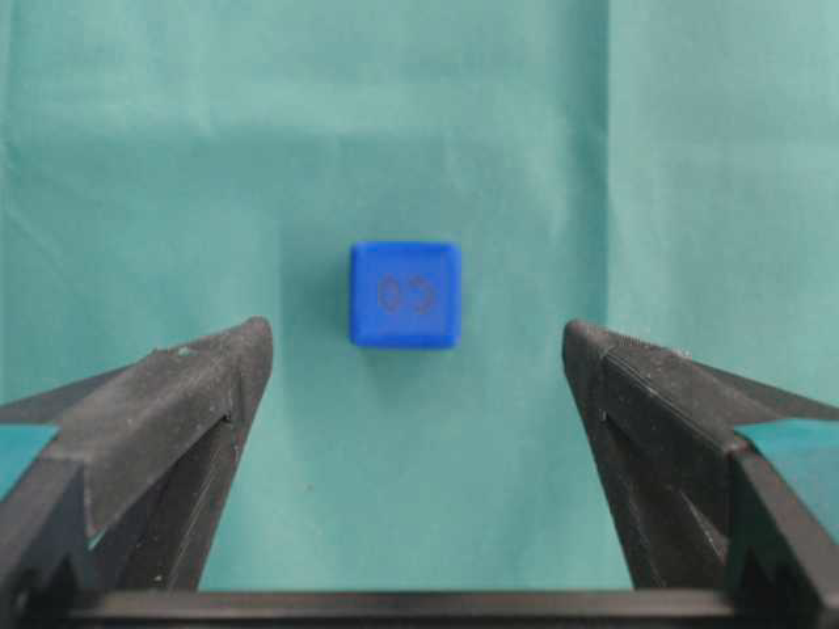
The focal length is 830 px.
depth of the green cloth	342 millimeters.
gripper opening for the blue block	40 millimeters.
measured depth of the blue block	301 millimeters.
